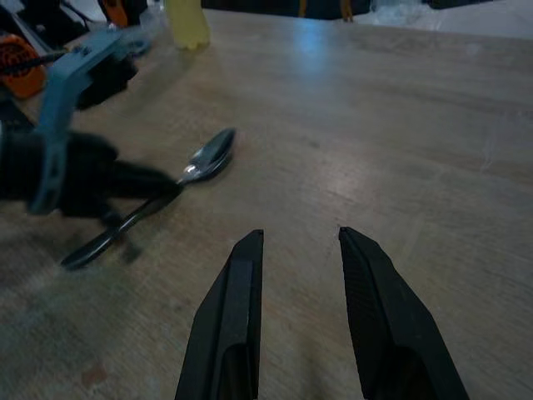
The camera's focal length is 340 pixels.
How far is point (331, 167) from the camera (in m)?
0.266
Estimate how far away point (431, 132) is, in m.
0.275
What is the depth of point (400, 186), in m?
0.240
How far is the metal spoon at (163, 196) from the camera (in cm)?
26.7
